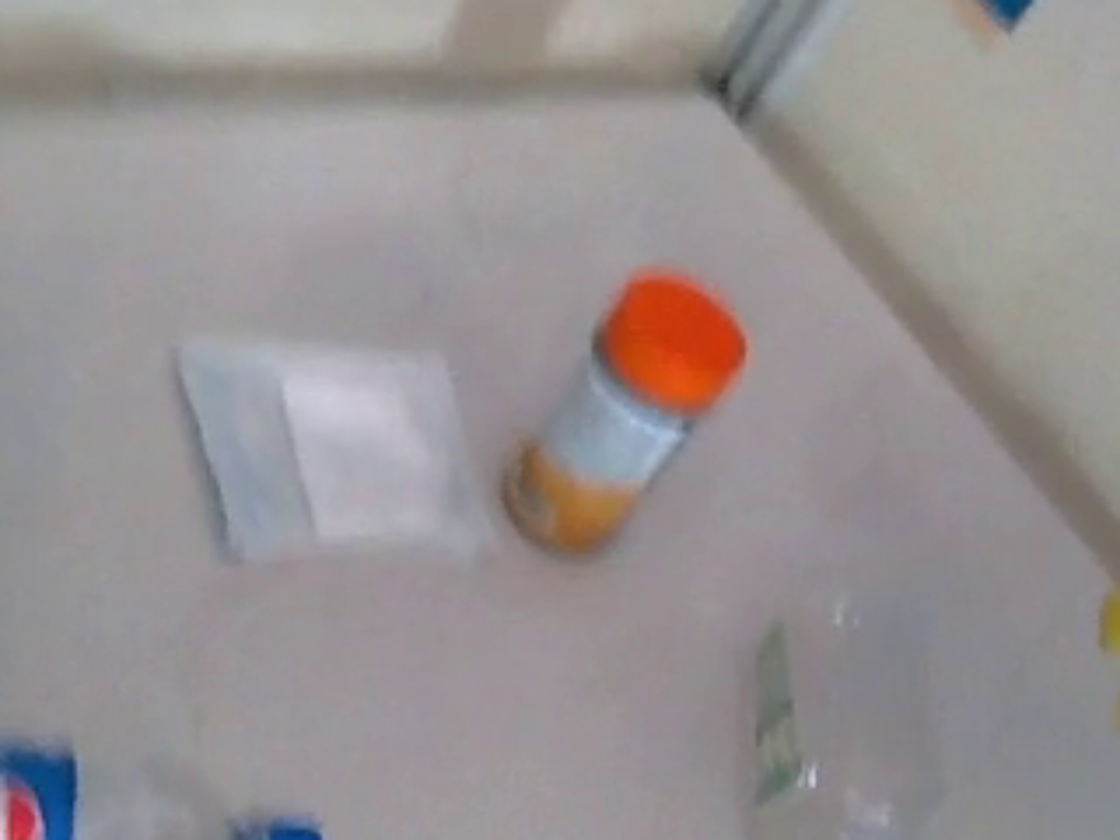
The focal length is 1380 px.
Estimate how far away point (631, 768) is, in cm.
50.3
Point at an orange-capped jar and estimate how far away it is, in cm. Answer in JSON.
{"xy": [666, 355], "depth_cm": 47.5}
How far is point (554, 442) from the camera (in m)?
0.518
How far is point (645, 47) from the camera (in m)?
0.817
